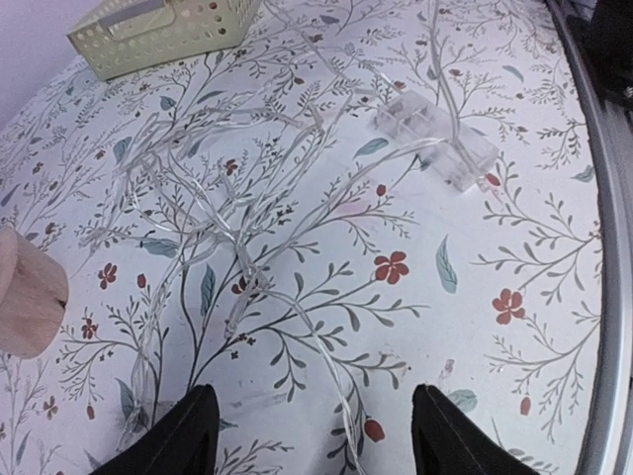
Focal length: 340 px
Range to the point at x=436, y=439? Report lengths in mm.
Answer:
72 millimetres
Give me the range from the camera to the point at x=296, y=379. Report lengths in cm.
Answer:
14.1 centimetres
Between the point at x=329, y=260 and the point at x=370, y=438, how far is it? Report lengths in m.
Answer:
0.088 metres
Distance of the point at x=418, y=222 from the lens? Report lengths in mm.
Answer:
175 millimetres
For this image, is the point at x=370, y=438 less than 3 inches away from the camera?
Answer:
No
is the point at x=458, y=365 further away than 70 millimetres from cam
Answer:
Yes
